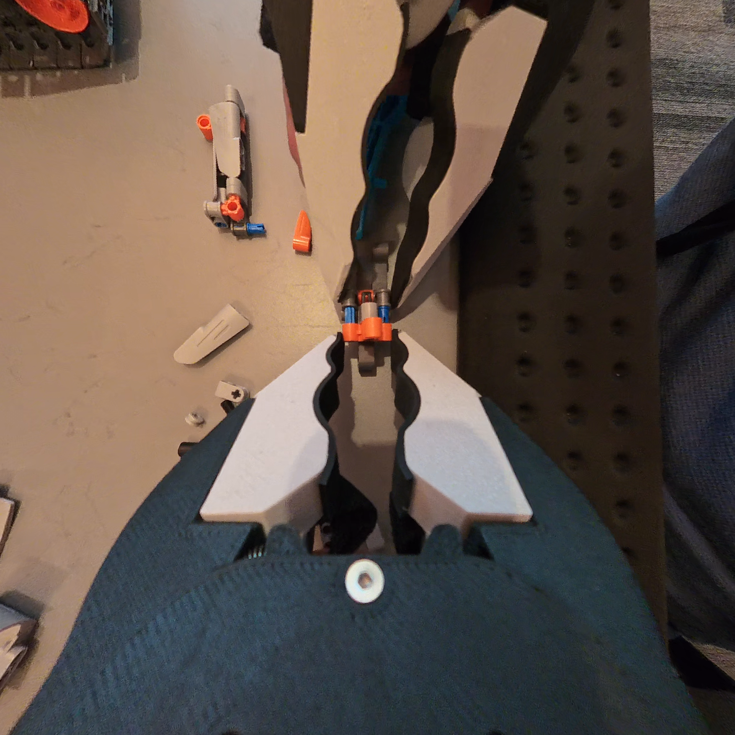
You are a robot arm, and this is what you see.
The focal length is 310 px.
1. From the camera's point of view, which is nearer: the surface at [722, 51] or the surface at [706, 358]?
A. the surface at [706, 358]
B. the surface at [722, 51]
A
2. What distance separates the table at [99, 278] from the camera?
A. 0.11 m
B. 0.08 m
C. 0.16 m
C
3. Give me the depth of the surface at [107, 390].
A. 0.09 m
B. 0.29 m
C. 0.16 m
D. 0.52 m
C
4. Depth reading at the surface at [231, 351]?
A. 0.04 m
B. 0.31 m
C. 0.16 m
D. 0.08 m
C
